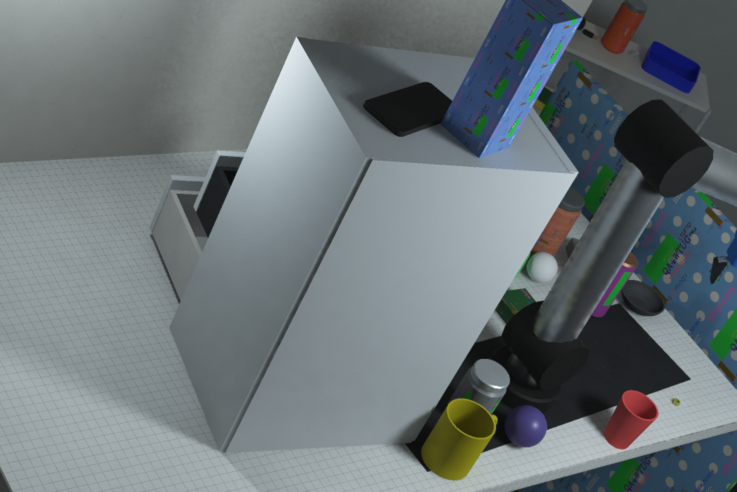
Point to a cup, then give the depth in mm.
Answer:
(630,419), 2404 mm

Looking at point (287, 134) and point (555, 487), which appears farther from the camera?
point (555, 487)

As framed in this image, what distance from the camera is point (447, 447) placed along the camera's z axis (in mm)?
2198

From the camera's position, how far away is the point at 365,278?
193.5 centimetres

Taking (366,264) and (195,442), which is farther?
(195,442)

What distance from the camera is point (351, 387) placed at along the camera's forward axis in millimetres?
2097

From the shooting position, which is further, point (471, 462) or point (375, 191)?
point (471, 462)

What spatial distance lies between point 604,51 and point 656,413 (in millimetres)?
1487

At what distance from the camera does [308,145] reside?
6.226ft

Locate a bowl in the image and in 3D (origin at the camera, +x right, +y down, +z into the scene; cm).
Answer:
[642, 298], at (52.3, 10.0, 281.6)

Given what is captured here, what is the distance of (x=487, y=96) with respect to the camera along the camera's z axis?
1850 mm

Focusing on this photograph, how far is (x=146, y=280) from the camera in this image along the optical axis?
2303mm

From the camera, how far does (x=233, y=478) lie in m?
2.061

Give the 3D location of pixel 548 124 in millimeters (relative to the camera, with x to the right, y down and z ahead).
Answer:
(383, -259, 3134)

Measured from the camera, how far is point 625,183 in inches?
85.73

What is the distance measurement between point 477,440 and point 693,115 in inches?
111.56

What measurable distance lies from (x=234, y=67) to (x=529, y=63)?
2.732 feet

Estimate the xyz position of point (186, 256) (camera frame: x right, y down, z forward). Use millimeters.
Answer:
(-279, 16, 2258)

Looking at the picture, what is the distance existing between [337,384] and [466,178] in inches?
15.22
